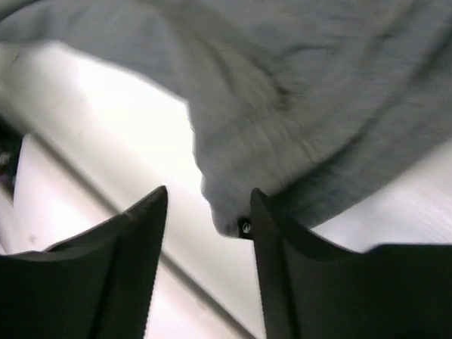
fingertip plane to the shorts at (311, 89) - 0.103 meters
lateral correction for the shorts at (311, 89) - right
